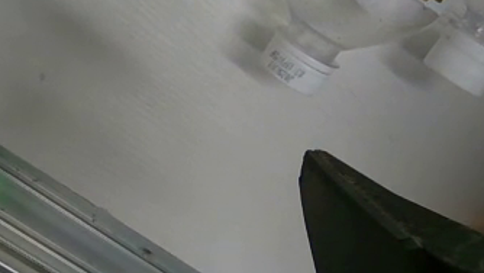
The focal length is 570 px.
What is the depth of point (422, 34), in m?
0.285
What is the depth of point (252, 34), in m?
0.283
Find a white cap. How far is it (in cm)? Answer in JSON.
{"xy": [471, 66], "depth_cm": 24.5}
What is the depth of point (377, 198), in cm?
10.5
